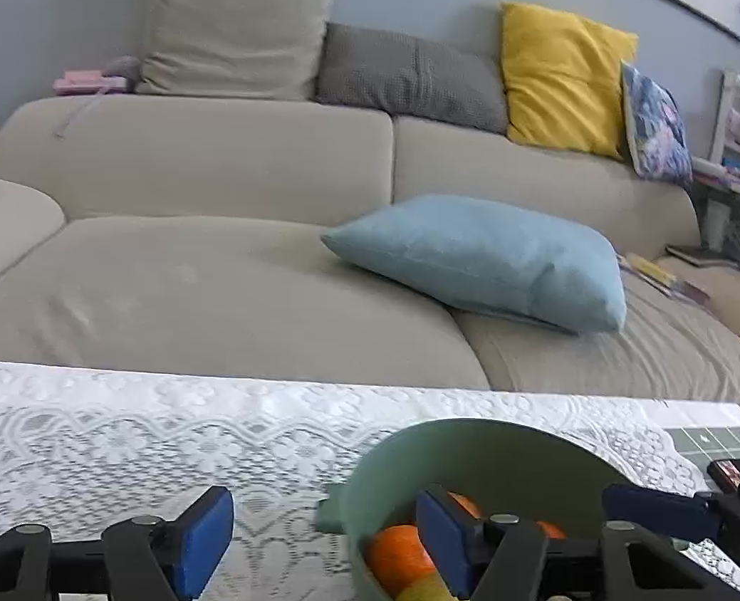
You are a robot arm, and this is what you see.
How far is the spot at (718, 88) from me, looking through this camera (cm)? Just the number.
146.1
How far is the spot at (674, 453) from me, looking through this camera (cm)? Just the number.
49.0
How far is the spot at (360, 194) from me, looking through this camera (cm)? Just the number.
119.5
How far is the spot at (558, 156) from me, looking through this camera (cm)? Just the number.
130.7
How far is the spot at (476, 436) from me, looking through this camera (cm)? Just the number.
34.4
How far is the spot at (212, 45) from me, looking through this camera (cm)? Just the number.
112.4
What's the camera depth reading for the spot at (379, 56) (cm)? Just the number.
122.0
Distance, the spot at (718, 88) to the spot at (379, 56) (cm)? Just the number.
122.9
